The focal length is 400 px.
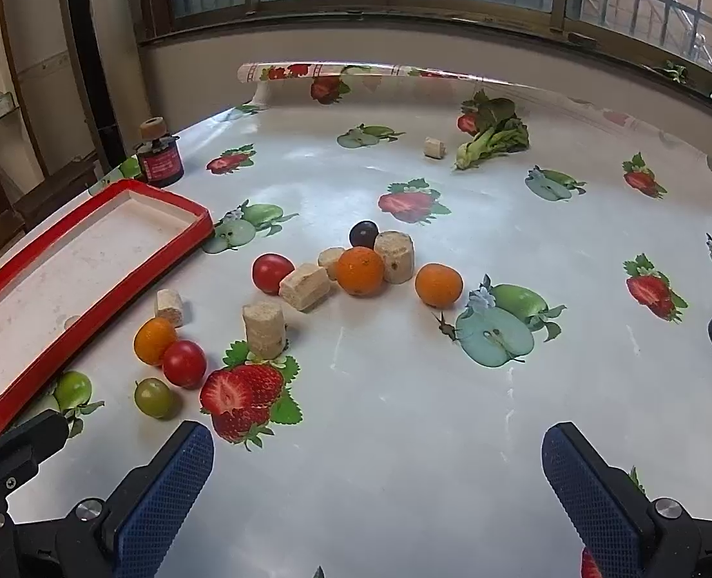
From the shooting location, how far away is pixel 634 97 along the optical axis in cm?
89.9

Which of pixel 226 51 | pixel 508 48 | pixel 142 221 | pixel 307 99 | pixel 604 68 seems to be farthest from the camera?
pixel 226 51

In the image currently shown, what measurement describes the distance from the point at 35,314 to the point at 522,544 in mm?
466

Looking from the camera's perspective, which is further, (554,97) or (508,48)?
(508,48)

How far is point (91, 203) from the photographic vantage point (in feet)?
1.375

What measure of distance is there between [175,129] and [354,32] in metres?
1.255

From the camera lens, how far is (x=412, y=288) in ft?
1.037

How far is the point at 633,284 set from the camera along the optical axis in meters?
0.313

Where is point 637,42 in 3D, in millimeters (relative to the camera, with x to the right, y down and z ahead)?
(873, -808, 836)

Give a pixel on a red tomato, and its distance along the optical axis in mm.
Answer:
[183,363], 244 mm

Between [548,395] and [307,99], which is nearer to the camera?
[548,395]

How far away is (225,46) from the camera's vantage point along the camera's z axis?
150.4 cm

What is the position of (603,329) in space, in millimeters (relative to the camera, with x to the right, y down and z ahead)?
(201, 31, 277)

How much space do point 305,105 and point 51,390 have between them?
585mm

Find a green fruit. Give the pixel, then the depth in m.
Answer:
(153,397), 0.229 m

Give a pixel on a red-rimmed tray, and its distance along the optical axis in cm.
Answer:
(108, 311), 29.2 cm

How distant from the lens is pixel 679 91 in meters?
0.790

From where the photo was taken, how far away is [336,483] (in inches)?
8.15

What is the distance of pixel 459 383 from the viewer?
251mm

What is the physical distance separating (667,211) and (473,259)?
33.3cm
